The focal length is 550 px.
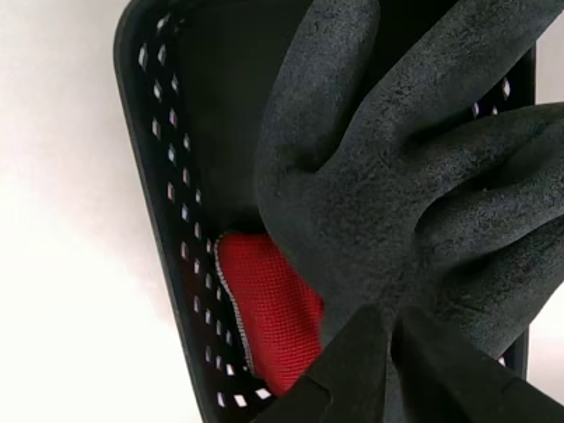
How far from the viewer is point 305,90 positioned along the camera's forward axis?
0.152 metres

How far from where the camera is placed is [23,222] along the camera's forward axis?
24.9cm

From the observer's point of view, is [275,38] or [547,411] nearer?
[547,411]

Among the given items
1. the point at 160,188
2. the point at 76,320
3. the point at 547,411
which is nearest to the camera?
the point at 547,411

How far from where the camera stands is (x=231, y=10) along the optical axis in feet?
0.696

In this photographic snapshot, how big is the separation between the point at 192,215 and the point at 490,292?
11.7cm

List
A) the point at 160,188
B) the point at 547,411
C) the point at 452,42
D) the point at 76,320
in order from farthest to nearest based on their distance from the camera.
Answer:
the point at 76,320 → the point at 160,188 → the point at 452,42 → the point at 547,411

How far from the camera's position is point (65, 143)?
0.238 m

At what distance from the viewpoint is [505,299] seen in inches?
5.66

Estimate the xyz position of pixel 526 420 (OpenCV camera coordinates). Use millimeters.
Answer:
(27, 23, 58)

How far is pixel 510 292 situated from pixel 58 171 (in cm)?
18.9

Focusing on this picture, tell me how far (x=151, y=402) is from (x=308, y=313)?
0.381 ft

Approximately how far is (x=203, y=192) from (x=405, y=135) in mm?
109

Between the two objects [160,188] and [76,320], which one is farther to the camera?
[76,320]

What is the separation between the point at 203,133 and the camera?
0.226m

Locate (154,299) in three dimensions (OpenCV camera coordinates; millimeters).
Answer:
(-59, 41, 259)

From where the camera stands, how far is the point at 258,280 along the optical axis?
21.0cm

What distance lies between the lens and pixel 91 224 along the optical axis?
0.249 metres

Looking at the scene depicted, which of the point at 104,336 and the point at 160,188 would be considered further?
the point at 104,336

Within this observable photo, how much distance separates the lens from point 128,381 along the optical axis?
0.273 m

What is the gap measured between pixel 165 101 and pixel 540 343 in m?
0.211

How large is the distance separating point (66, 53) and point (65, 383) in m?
0.156

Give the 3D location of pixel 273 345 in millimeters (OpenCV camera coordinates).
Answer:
(-3, 52, 211)
